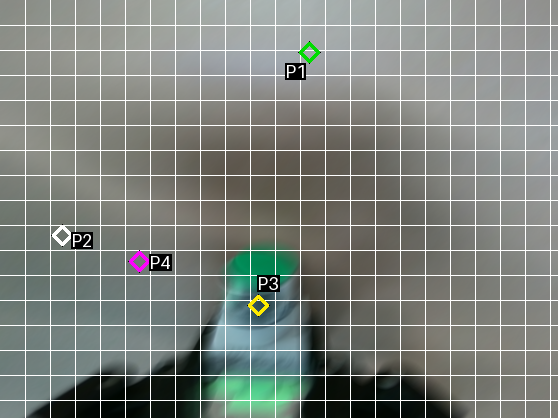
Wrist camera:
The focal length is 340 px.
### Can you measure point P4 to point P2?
Somewhere around 3.3 centimeters.

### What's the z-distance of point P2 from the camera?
I'd say 13.8 centimeters.

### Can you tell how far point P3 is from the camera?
Somewhere near 11.9 centimeters.

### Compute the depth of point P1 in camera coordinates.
Looks like 10.9 centimeters.

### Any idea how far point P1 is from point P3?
The distance is about 8.7 centimeters.

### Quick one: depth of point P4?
Roughly 14.3 centimeters.

